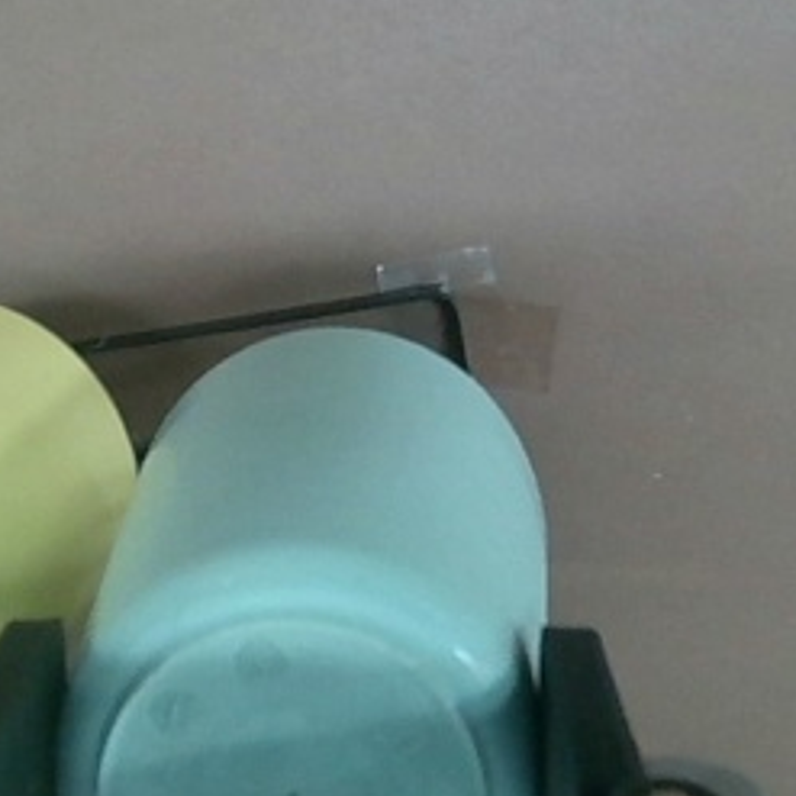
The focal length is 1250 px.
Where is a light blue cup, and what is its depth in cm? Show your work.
Location: (301, 697)
Opposite edges: (88, 650), (529, 678)
Size in pixels = sqrt((529 - 88)^2 + (678 - 650)^2) = 442 px
Real size: about 4.9 cm
Distance from the camera = focal length * real size / size in pixels = 1250 * 4.9 / 442 = 13.9 cm
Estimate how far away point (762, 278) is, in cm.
33.0
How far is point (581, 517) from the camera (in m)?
0.338
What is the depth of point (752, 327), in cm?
33.2
